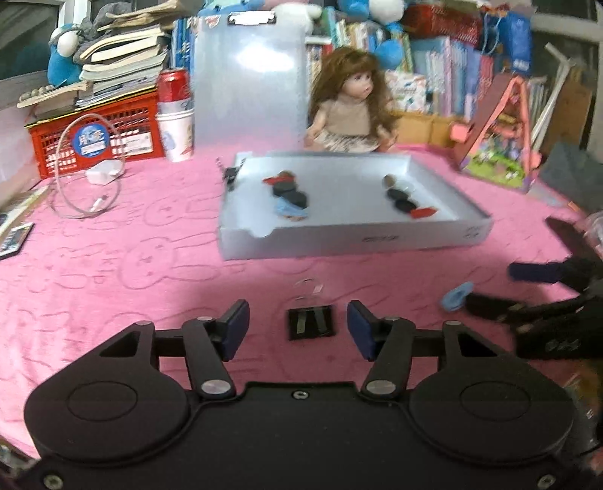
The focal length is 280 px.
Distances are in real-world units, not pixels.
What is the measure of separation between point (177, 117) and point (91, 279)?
356 mm

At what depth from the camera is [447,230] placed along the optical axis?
0.270 metres

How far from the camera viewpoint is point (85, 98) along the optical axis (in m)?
0.415

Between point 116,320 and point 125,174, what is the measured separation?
1.242 ft

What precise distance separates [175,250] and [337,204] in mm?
201

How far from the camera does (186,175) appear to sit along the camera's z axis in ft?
1.444

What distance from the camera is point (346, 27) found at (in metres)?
0.536

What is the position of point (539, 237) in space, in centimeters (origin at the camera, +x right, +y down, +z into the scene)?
(37.3, 0.0, 32.0)

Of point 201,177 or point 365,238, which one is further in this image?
point 201,177

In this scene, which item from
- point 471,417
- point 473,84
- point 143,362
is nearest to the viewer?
point 471,417

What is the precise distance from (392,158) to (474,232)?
0.743 ft

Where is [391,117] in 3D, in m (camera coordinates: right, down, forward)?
(0.199, -0.261, 0.552)

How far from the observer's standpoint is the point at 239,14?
0.430m

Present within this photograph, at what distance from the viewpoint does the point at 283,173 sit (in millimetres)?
395

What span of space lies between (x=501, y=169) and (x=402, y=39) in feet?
1.347

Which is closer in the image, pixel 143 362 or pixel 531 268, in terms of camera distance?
pixel 143 362

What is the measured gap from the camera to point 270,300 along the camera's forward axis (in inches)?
8.58

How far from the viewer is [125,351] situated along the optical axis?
0.249ft

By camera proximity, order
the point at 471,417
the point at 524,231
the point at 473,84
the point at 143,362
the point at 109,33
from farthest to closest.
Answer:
the point at 473,84
the point at 109,33
the point at 524,231
the point at 143,362
the point at 471,417

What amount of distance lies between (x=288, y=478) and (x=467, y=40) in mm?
920

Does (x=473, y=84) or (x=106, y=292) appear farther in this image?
(x=473, y=84)

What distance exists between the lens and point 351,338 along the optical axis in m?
0.189

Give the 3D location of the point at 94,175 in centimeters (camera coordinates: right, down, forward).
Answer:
(-37.6, -11.4, 40.4)
